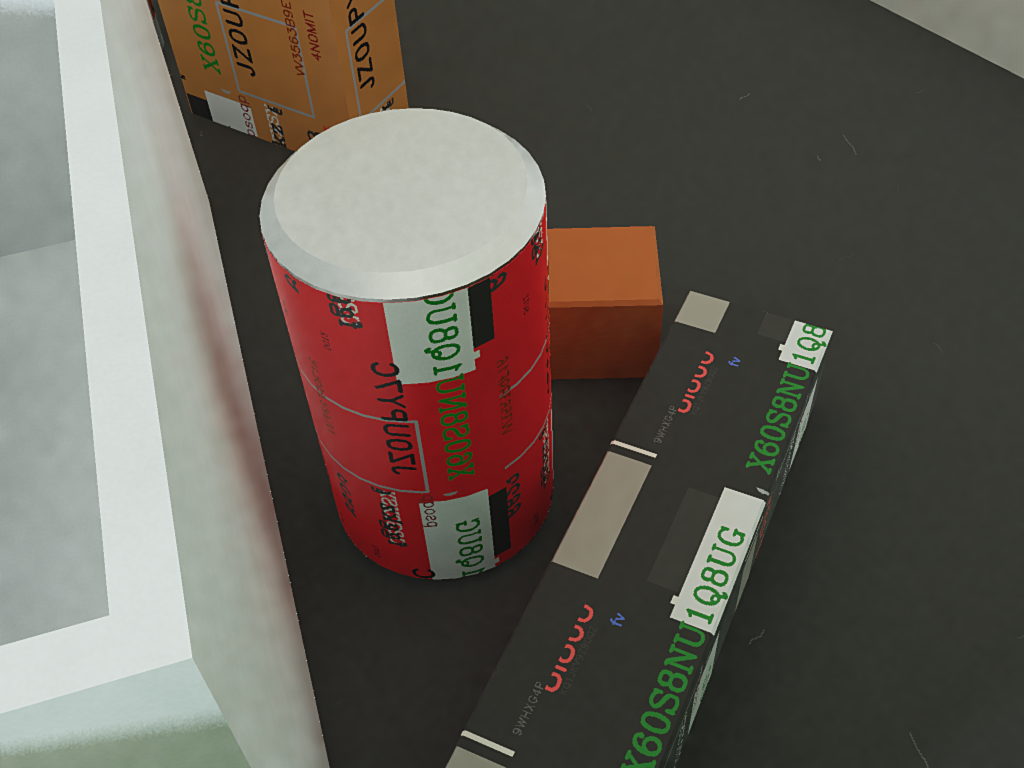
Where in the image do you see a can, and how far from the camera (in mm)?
(421, 333), 252 mm

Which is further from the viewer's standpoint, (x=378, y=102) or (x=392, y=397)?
(x=378, y=102)

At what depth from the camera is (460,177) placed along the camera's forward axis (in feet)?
0.863

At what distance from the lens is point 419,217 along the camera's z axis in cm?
25.5

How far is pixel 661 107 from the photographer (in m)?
0.479

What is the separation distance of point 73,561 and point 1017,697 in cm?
26.7

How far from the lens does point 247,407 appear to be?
35.2 cm

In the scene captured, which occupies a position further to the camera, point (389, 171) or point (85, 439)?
point (85, 439)

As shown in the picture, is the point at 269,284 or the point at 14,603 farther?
the point at 269,284

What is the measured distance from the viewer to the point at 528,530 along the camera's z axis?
0.332 metres

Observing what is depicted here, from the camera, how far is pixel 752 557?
322mm

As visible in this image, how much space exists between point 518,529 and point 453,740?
6.0 cm

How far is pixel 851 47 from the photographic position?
0.502 m

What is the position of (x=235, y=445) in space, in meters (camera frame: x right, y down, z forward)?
(-0.065, 0.014, 0.270)

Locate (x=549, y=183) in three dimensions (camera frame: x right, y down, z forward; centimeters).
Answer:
(1.5, -7.9, 45.0)

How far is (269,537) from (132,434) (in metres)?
0.151

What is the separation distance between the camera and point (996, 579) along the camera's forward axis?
12.88 inches

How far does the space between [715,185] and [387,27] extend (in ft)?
0.457
